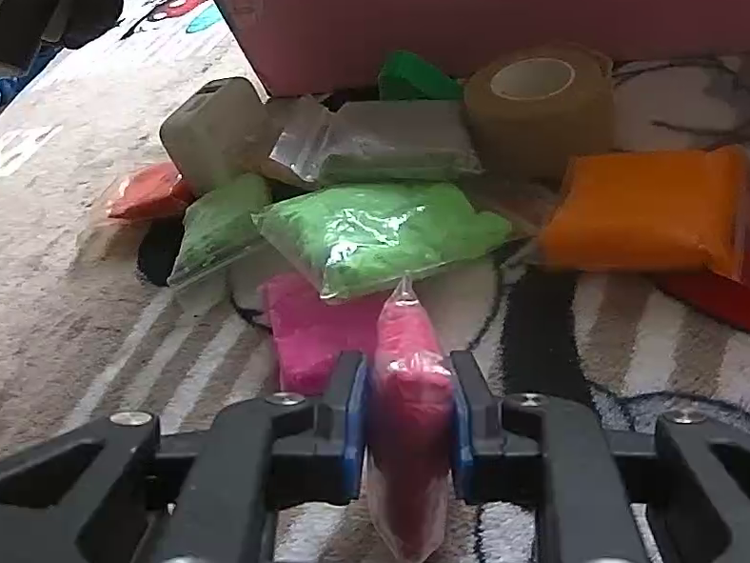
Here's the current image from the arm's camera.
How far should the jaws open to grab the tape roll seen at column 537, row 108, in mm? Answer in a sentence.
Side to side, the width of the tape roll seen at column 537, row 108 is about 46 millimeters.
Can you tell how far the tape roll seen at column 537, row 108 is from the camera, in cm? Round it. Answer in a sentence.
The camera sees the tape roll seen at column 537, row 108 at a depth of 21 centimeters.
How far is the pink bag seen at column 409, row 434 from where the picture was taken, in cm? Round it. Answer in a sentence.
The z-distance from the camera to the pink bag seen at column 409, row 434 is 11 centimeters.
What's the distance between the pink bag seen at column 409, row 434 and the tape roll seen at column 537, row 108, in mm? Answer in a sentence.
distance from the pink bag seen at column 409, row 434 to the tape roll seen at column 537, row 108 is roughly 129 millimeters
